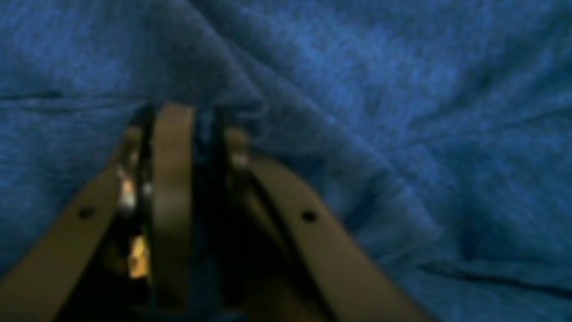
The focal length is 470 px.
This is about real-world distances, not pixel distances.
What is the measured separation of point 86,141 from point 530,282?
0.131 meters

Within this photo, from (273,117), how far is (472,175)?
5.6cm

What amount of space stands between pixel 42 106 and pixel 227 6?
0.063 metres

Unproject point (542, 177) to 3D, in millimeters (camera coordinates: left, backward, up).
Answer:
(-65, -137, -5)

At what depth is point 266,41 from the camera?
131 millimetres

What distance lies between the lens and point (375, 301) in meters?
0.064

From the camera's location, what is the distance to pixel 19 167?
0.132 meters

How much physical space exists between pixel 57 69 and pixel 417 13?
102 mm

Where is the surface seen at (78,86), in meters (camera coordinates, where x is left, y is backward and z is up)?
(0.062, -0.131, 0.022)

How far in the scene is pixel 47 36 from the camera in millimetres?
128

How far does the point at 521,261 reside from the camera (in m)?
0.140

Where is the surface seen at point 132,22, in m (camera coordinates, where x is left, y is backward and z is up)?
(0.043, -0.127, 0.039)

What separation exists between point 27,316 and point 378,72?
0.108m

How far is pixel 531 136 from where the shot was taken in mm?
137

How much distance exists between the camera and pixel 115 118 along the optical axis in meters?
0.132

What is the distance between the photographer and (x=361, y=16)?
0.438 ft

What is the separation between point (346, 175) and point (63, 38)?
9.0 centimetres

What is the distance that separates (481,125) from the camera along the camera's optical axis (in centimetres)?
13.7
